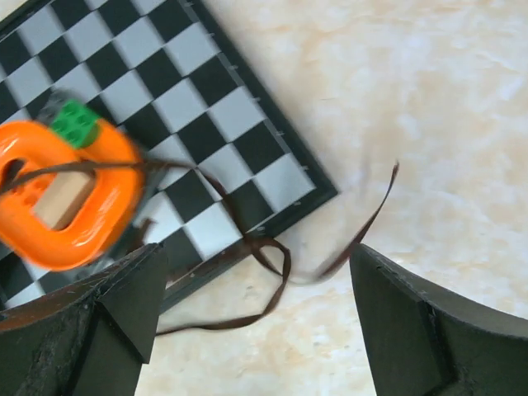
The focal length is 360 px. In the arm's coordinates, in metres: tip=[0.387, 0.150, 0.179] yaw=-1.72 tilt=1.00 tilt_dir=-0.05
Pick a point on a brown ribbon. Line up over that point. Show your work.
Brown ribbon: pixel (253, 243)
Where the gripper would land: (286, 247)
Offset right in the image ~ -0.025 m
Offset up in the image ~ 0.003 m
Image right, in the arm's axes = (cos(yaw), sin(yaw)) = (cos(-1.72), sin(-1.72)) = (-0.149, -0.989)
Image up, in the arm's axes = (-sin(yaw), cos(yaw)) = (0.989, -0.149)
Move = offset right * image right + offset up * image up = -0.025 * (-0.149, -0.989) + 0.003 * (0.989, -0.149) = (0.007, 0.024) m
Goal = tip + move = (0.387, 0.150) + (0.007, 0.024) = (0.394, 0.174) m
Length of the move = sqrt(0.007**2 + 0.024**2) = 0.025 m
Lined up before the move (within 0.02 m)? 0.025 >= 0.02, so no
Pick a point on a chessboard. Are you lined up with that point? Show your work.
Chessboard: pixel (142, 55)
Where the gripper would land: (286, 247)
Offset right in the image ~ -0.124 m
Offset up in the image ~ 0.168 m
Image right, in the arm's axes = (cos(yaw), sin(yaw)) = (cos(-1.72), sin(-1.72)) = (-0.149, -0.989)
Image up, in the arm's axes = (-sin(yaw), cos(yaw)) = (0.989, -0.149)
Move = offset right * image right + offset up * image up = -0.124 * (-0.149, -0.989) + 0.168 * (0.989, -0.149) = (0.185, 0.098) m
Goal = tip + move = (0.387, 0.150) + (0.185, 0.098) = (0.572, 0.248) m
Length of the move = sqrt(0.185**2 + 0.098**2) = 0.209 m
Lined up (within 0.02 m)? 0.209 >= 0.02, so no
